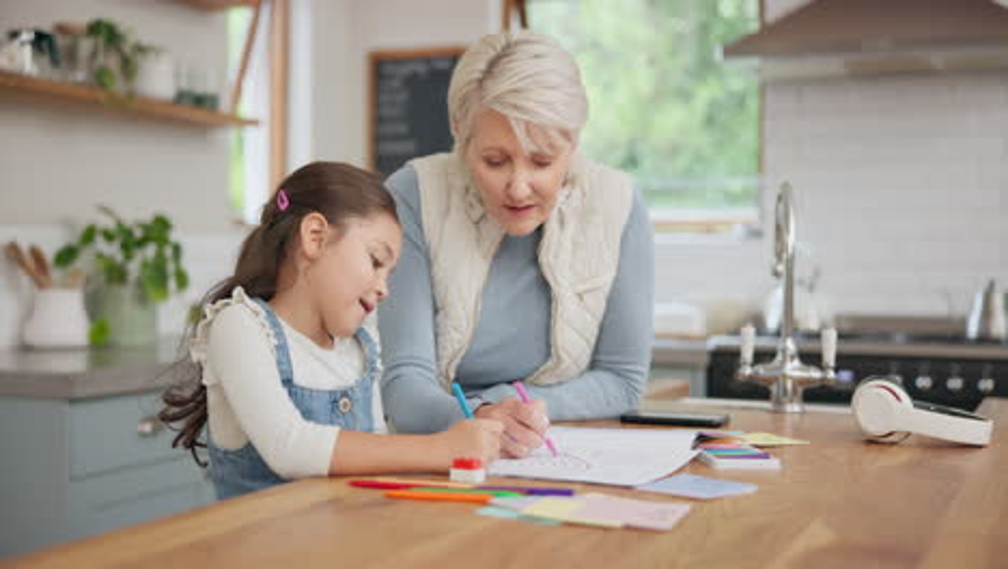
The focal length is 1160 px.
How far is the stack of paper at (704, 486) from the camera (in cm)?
130.7
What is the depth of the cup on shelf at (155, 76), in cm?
356.1
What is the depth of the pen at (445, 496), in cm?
122.1
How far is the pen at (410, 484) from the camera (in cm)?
127.6
